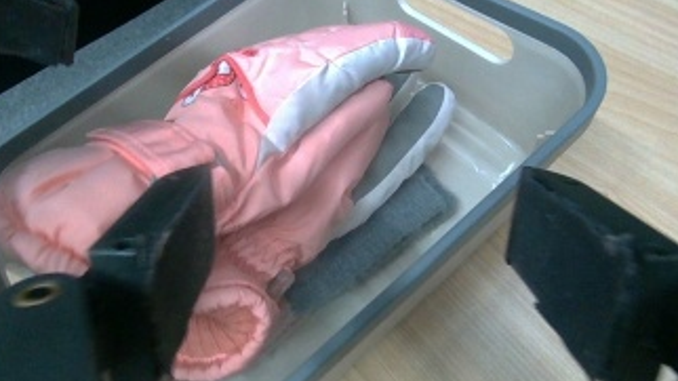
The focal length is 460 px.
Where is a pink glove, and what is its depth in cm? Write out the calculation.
Location: (278, 243)
Opposite edges: (184, 380), (379, 80)
Apparent size = sqrt((379 - 184)^2 + (380 - 80)^2) = 358 px
Real size ≈ 14.8 cm
Distance = focal length * real size / apparent size = 460 * 14.8 / 358 = 19.0 cm
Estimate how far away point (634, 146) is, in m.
0.27
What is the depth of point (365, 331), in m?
0.16
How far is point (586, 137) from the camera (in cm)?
27.4
